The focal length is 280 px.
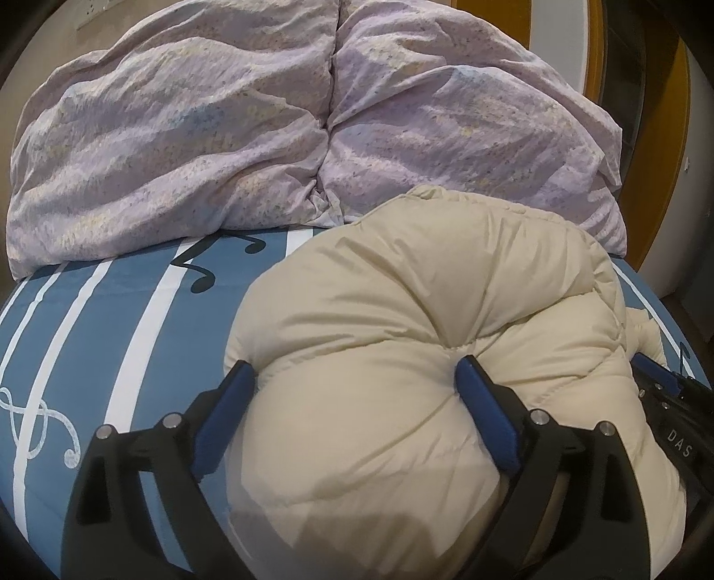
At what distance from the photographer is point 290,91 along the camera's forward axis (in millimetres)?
244

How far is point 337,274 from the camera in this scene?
10.8 cm

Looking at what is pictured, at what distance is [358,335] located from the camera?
96 mm

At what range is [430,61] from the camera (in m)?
0.216

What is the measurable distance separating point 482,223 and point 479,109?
0.225 m

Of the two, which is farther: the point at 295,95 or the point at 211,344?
the point at 295,95

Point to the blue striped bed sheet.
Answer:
(112, 312)

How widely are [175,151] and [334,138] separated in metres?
0.189

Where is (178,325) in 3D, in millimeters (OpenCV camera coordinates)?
(-145, 28, 191)

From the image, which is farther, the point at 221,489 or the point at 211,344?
the point at 211,344

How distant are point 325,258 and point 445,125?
24.3 centimetres

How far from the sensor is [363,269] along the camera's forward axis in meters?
0.107

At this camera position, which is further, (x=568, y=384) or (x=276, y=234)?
(x=276, y=234)

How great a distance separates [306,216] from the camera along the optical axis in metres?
0.301

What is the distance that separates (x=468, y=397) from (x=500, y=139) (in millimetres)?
293

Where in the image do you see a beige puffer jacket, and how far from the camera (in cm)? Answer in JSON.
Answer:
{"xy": [424, 290], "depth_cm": 10.9}

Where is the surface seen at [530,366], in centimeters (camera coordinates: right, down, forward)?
(7.4, 3.2, 9.6)

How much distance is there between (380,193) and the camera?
0.291 meters

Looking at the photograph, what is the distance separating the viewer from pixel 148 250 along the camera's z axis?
266 mm
